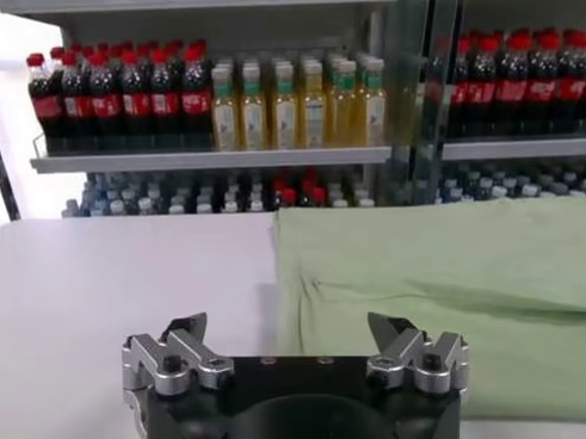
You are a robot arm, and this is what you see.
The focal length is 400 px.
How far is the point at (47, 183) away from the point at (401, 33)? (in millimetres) About 1415 millimetres
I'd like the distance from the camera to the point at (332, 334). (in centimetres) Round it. About 28 centimetres
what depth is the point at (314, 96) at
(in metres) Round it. About 0.94 metres
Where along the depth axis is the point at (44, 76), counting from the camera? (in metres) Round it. About 0.87 metres
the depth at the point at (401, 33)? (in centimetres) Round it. About 91 centimetres
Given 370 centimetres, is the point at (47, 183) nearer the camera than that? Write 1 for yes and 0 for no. 1
